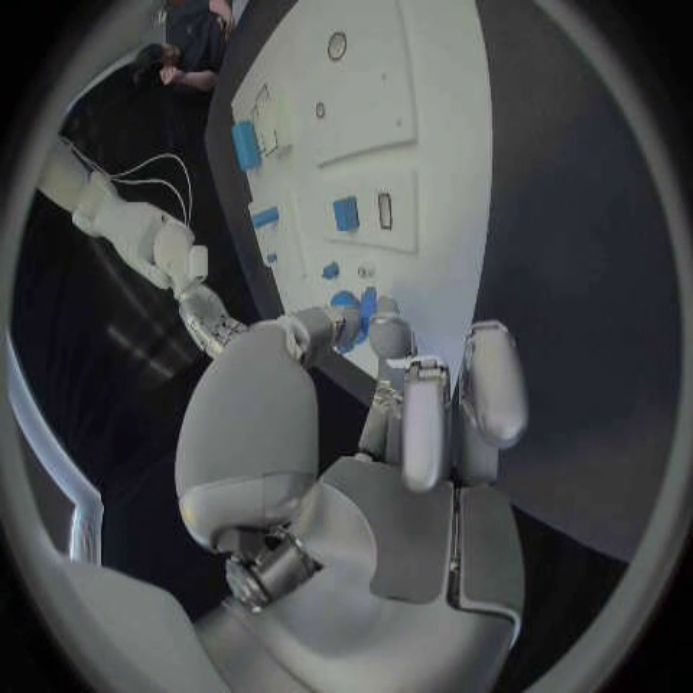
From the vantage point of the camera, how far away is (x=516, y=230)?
86 mm

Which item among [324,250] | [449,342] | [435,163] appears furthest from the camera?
[324,250]

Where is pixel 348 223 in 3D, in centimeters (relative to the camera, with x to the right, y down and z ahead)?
(-0.2, -8.7, 15.8)

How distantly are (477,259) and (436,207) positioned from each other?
1.61 inches

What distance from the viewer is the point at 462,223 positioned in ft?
0.359

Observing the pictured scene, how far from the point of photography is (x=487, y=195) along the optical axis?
0.291 feet

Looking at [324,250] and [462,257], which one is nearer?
[462,257]

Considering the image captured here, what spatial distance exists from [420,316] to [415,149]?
0.115 metres

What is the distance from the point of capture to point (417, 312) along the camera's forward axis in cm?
17.6

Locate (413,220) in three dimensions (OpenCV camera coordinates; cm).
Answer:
(4.7, -7.5, 13.0)

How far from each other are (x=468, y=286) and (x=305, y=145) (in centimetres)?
19.7

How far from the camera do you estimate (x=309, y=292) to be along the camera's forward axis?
12.28 inches

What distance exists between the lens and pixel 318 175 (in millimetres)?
174

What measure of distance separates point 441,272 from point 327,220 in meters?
0.130

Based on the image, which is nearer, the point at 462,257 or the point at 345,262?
the point at 462,257

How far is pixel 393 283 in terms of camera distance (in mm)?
181

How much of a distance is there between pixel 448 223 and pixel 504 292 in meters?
0.056

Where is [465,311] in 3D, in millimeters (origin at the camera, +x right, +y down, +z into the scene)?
(92, -22, 139)

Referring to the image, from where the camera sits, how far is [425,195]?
118 mm

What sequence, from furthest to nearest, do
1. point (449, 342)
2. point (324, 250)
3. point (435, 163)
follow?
1. point (324, 250)
2. point (449, 342)
3. point (435, 163)

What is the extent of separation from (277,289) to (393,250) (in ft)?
1.070

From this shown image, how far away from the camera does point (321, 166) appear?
0.166m

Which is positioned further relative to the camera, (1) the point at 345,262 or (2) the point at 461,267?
(1) the point at 345,262
